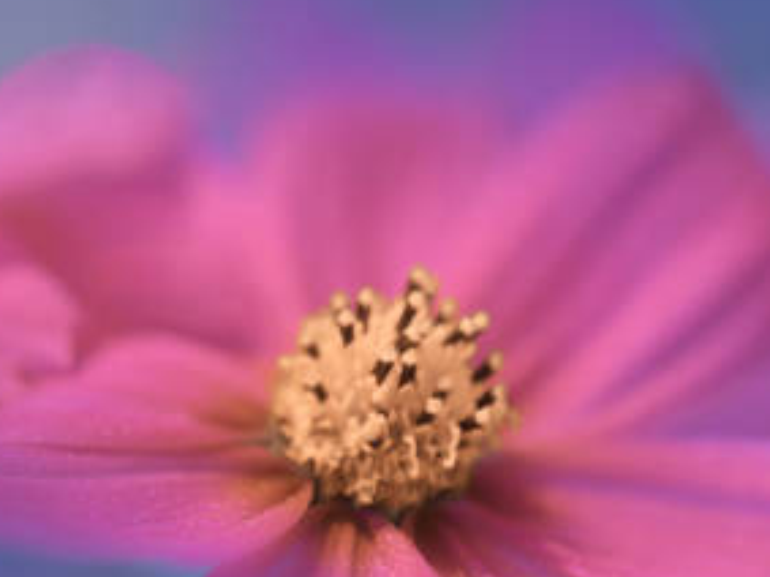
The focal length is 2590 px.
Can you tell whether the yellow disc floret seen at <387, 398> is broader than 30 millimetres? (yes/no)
no
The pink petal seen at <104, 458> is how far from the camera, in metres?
The pink petal seen at <104, 458> sits about 0.152 metres away.
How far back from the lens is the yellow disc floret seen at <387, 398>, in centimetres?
The camera is 15.8 centimetres from the yellow disc floret seen at <387, 398>.
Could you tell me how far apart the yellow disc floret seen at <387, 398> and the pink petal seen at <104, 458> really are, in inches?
They're about 0.7 inches apart.
